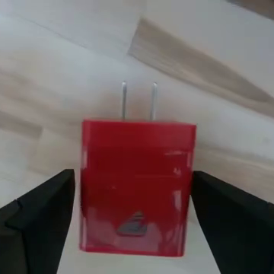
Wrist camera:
| the red plug-in charger block located at <139, 187> sideways correction | Right by 1 mm |
